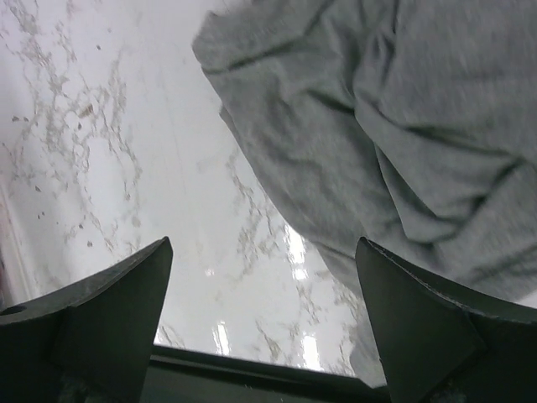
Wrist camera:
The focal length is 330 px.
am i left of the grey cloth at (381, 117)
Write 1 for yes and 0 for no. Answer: 1
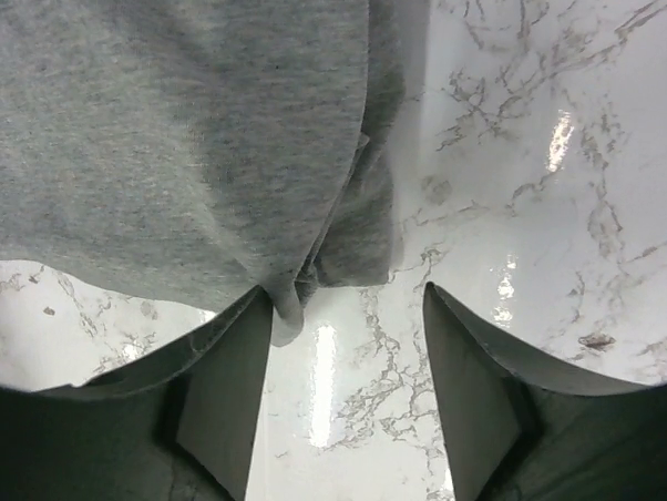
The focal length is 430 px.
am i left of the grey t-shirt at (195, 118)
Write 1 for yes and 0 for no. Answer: 0
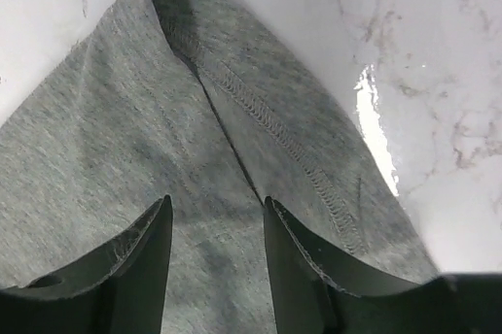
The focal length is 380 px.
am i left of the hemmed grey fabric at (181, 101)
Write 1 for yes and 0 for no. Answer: 0
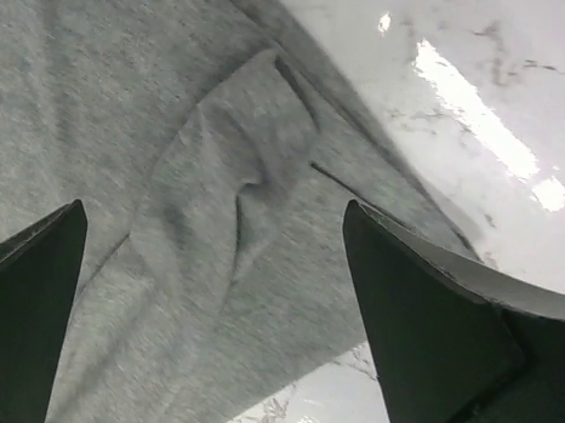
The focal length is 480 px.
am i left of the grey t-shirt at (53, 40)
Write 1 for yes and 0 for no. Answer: 0
